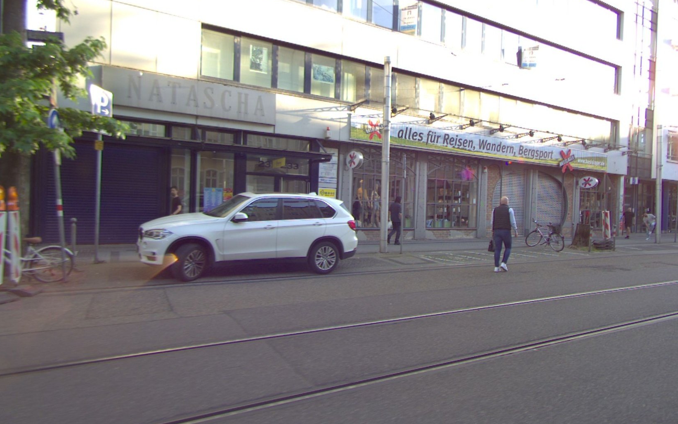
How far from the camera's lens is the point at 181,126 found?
42.7ft

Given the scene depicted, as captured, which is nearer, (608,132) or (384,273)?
(384,273)

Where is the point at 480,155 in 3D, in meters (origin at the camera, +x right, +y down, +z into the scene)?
(6.68, -2.55, 19.13)

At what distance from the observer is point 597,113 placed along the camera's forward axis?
23.0m

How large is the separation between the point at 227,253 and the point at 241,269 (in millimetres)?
697

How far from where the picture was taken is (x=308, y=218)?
907cm

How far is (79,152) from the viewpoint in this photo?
1156cm

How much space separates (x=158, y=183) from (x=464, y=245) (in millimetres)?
10562

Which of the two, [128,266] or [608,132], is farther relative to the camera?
[608,132]

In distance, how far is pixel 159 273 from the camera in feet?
26.6

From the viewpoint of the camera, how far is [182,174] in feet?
42.5

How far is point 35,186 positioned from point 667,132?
1388 inches

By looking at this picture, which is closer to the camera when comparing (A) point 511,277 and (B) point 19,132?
(B) point 19,132

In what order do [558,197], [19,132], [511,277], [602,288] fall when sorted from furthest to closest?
[558,197]
[511,277]
[602,288]
[19,132]

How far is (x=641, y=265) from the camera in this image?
10.6 m

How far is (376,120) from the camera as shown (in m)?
15.6

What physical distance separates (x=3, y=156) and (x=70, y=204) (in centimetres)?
454

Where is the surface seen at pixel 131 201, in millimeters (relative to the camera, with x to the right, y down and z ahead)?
(-6209, -311, 12269)

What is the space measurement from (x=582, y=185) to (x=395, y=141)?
13840 mm

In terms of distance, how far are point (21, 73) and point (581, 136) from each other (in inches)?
878

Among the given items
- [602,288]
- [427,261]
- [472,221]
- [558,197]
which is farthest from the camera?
[558,197]

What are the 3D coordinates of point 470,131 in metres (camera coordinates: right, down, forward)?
(5.86, -3.48, 18.03)

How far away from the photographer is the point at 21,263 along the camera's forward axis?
7.06 meters
